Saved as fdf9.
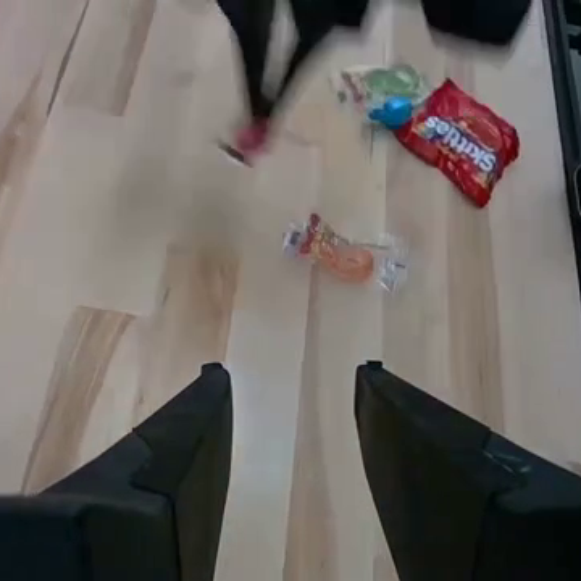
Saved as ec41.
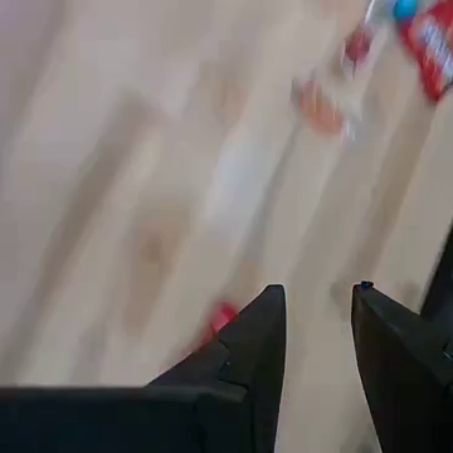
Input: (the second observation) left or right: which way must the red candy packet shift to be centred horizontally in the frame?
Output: left
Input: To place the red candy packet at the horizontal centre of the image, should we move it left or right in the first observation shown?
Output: left
